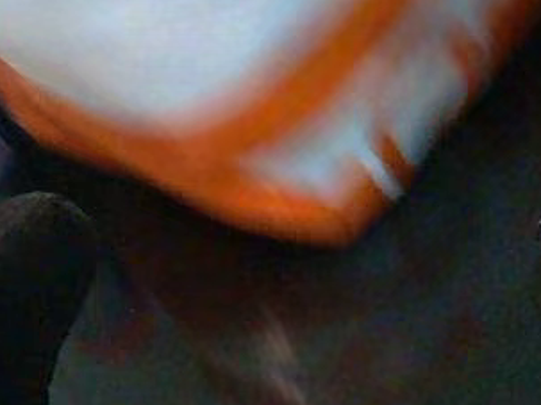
### Are the camera and the spot at pixel <356, 284> separated by more than 10 cm? Write 1 for yes and 0 for no.
1

### What depth would a depth sensor at the camera report for the spot at pixel <490, 172>? (in centimetres)
~29.4 cm

### Which is the more distant of the spot at pixel <158, 61> and the spot at pixel <231, 152>?
the spot at pixel <231, 152>

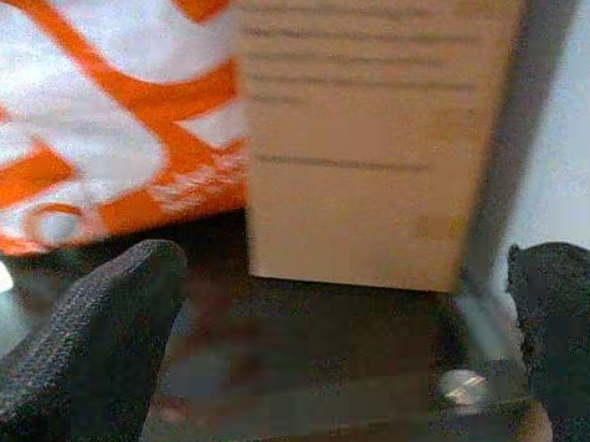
### Are the camera and the cardboard box near <378, 92> separated by more than 56 cm? Write 1 for yes and 0 for no.
0

### What depth would a depth sensor at the camera report for the spot at pixel <383, 256>? (in centimetres)
~40.5 cm

### Which is the more distant of the spot at pixel <76, 320> and the spot at pixel <229, 118>?
the spot at pixel <229, 118>

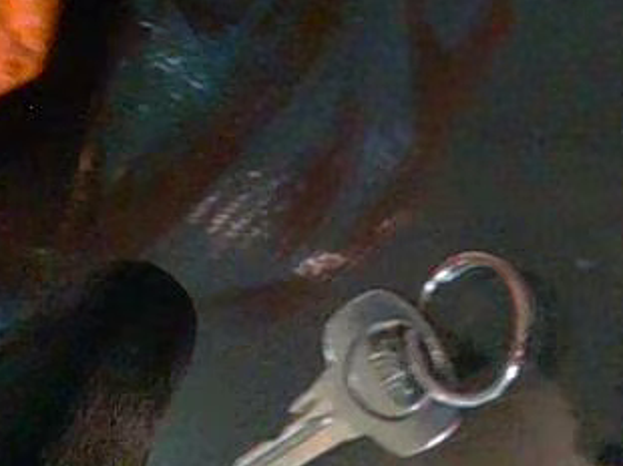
### Are the camera and the spot at pixel <99, 412> separated by more than 4 cm? Write 1 for yes and 0 for no.
1

### What depth would a depth sensor at the camera report for the spot at pixel <302, 137>? (in centimetres)
~16.5 cm

### Which is the more distant of the keys near <376, 390> and the spot at pixel <65, 386>?
the keys near <376, 390>

